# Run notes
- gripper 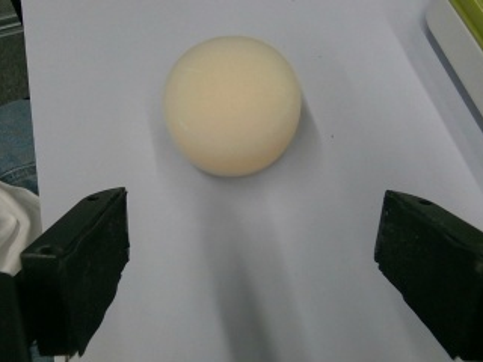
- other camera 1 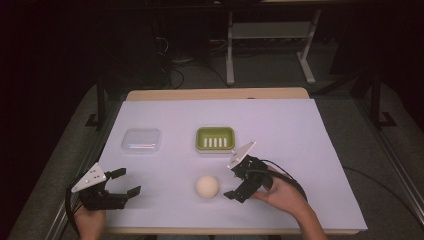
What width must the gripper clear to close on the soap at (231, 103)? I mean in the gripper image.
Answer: Approximately 6.1 cm.
